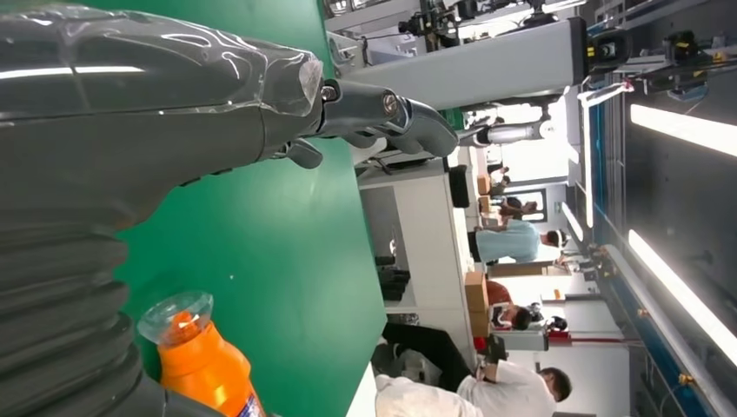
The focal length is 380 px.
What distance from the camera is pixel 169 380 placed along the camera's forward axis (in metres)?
0.335
